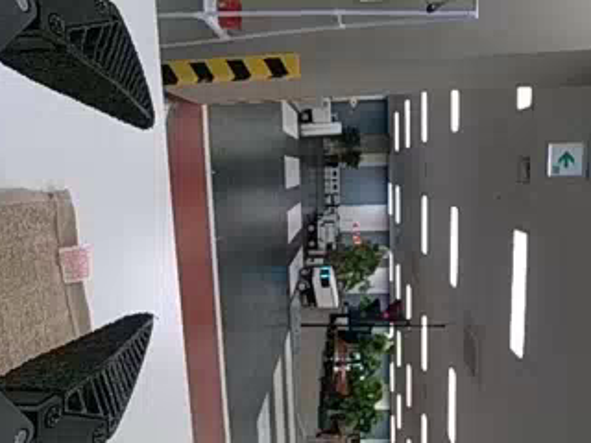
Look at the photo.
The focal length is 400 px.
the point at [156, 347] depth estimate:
453 millimetres
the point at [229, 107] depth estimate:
3667 millimetres
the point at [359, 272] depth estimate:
9021 millimetres
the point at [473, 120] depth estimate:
5214 millimetres
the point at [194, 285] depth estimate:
2750 millimetres
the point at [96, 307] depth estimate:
357 millimetres
